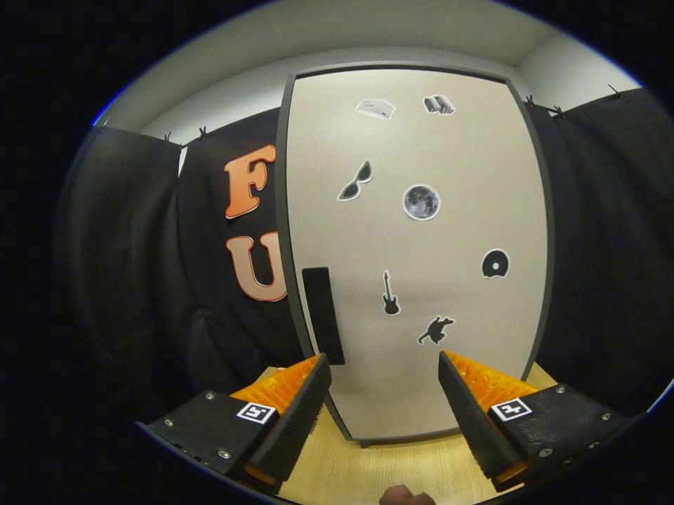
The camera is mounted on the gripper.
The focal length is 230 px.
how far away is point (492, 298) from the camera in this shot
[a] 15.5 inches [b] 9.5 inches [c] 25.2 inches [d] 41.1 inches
[b]
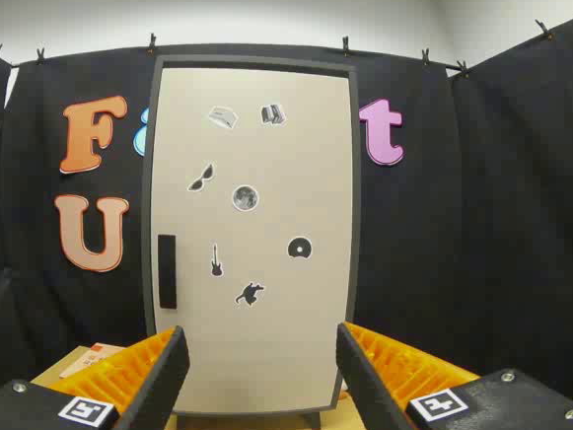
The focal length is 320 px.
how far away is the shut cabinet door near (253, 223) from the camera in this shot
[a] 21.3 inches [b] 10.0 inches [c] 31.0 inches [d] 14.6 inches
[a]
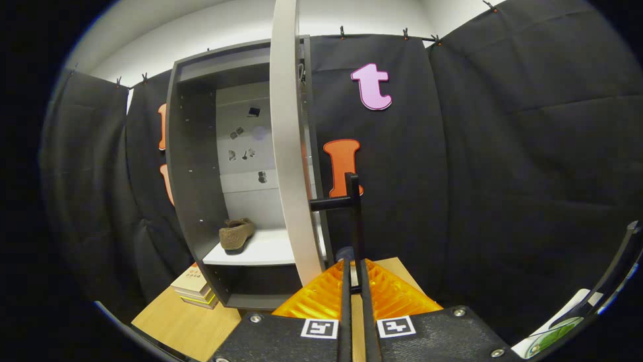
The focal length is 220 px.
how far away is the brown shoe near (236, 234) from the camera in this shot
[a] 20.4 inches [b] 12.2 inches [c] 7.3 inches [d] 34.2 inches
[a]
